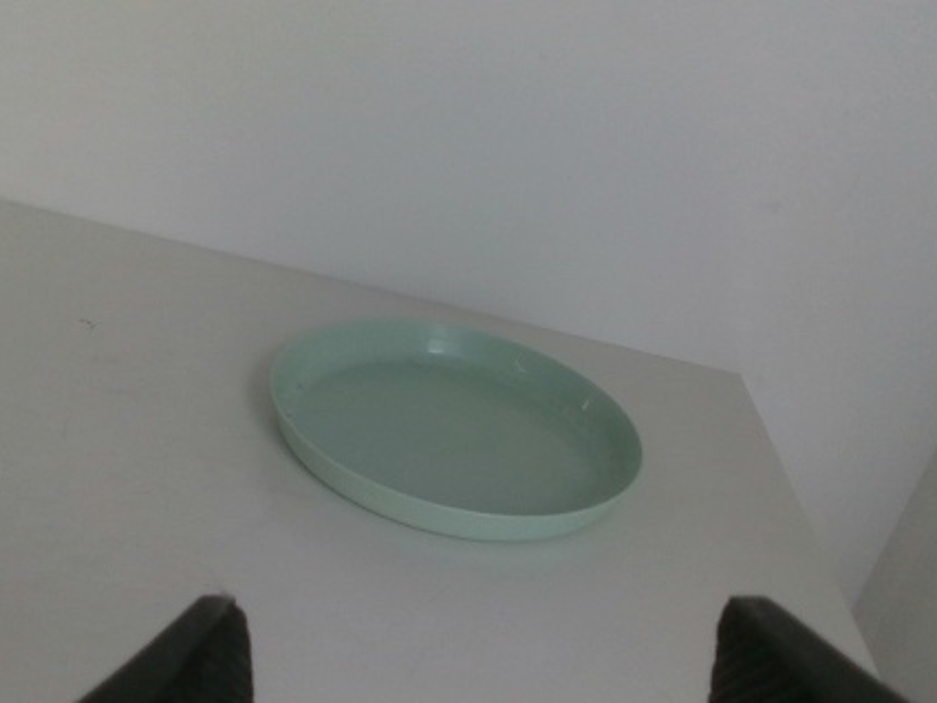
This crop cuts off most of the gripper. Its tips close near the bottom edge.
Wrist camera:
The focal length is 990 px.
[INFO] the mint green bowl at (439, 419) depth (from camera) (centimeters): 51.4
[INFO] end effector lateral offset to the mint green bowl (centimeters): 0.4 left
